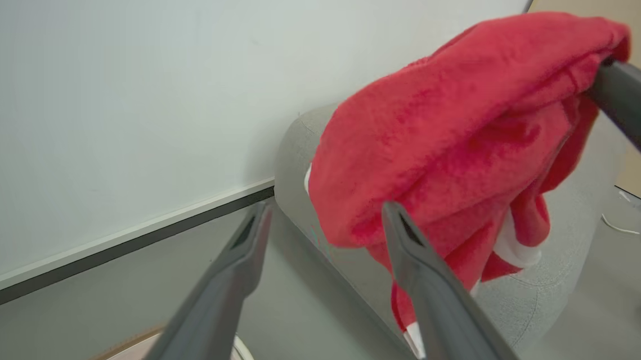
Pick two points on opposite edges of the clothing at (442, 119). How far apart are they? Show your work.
Physical span ≈ 12.5 cm
Edges: (367, 86), (567, 175)
Apparent span = √((567 - 367)² + (175 - 86)²) = 219 px
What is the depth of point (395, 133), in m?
0.137
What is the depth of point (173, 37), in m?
0.461
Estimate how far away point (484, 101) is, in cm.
11.7
